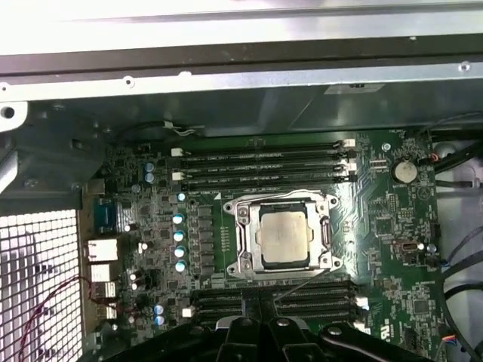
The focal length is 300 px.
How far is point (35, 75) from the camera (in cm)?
11.8
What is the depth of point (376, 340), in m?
0.100
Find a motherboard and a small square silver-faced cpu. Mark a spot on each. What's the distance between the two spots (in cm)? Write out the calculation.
Motherboard: pixel (212, 219), depth ≈ 26.6 cm
Small square silver-faced cpu: pixel (282, 228), depth ≈ 26.0 cm
Difference in the image plane ≈ 6.2 cm
Depth difference = 26.6 - 26.0 = 0.6 cm
Distance = √(difference in the image plane² + depth difference²) = √(6.2² + 0.6²) = 6.2 cm
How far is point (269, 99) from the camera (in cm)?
17.7
